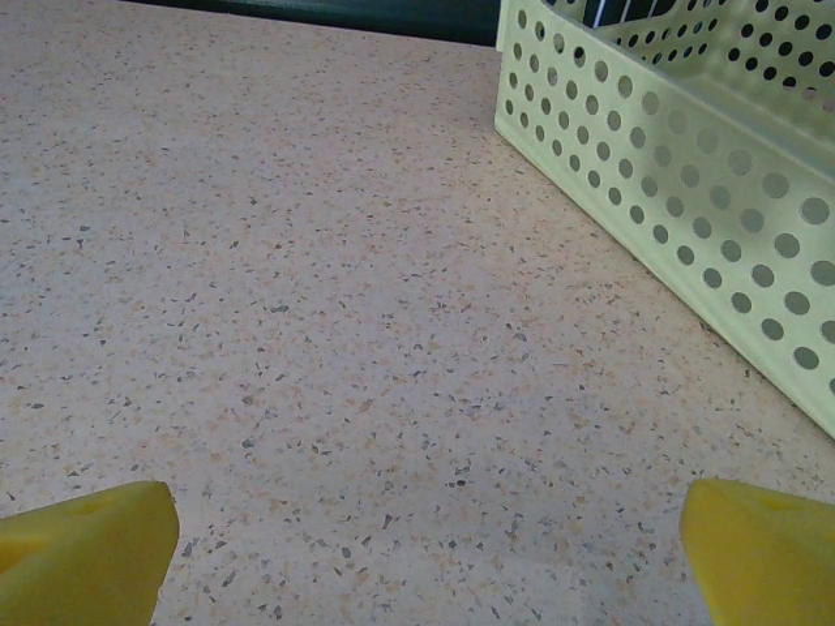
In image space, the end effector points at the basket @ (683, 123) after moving up.
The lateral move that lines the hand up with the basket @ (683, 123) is 99 mm to the right.
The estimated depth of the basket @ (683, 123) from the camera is 194 mm.
